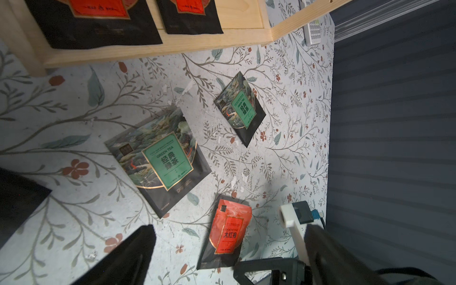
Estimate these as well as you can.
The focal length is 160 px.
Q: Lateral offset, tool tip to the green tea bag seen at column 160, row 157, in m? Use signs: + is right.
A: -0.072
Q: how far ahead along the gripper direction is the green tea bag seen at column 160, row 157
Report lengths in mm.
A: 83
